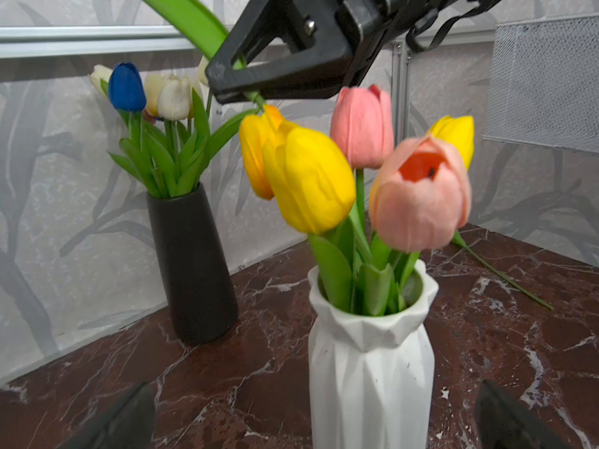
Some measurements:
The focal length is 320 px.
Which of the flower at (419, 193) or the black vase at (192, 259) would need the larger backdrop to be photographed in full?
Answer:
The black vase
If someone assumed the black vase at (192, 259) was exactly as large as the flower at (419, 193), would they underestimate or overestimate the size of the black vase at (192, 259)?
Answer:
Underestimate
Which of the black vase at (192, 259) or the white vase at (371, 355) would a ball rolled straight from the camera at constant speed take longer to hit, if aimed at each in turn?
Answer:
The black vase
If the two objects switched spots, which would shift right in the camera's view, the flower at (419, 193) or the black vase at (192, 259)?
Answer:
The black vase
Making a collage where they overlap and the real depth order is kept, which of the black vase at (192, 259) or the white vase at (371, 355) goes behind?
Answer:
The black vase
